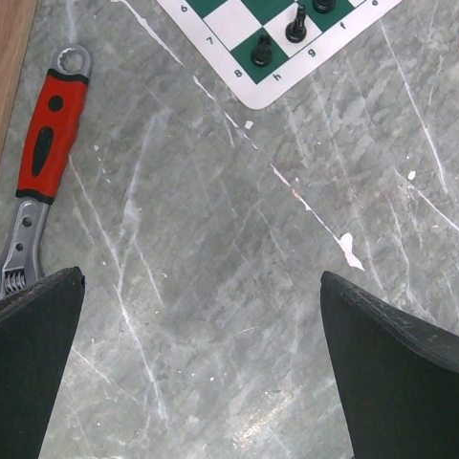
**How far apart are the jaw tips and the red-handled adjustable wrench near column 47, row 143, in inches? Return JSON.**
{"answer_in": 9.3}

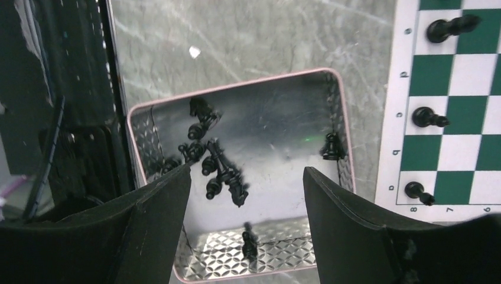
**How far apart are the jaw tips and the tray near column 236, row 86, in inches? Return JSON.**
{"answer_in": 3.9}

